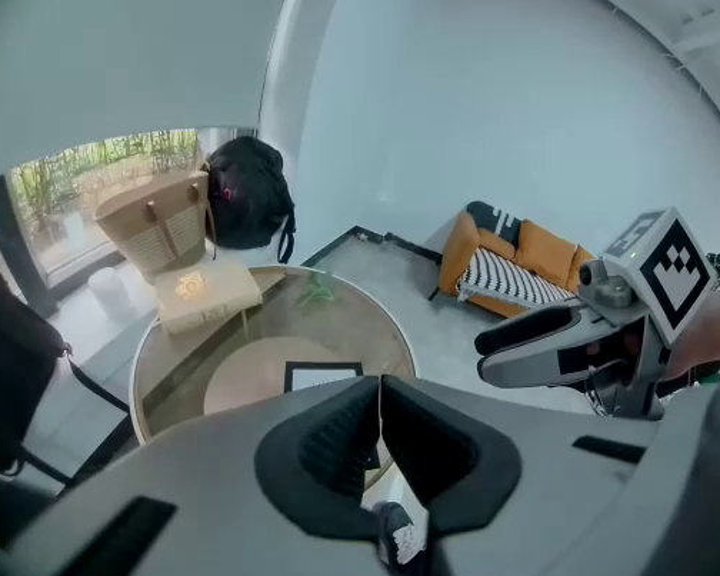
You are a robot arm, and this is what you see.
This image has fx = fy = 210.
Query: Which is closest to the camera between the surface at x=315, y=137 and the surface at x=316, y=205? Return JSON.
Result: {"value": "surface at x=315, y=137"}
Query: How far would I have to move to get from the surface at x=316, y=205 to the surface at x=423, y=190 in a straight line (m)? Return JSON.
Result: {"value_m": 1.03}
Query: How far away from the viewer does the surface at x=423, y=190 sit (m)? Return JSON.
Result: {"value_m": 1.70}
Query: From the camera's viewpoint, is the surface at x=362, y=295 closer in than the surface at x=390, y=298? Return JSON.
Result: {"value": true}
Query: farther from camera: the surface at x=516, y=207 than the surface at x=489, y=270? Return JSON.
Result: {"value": true}
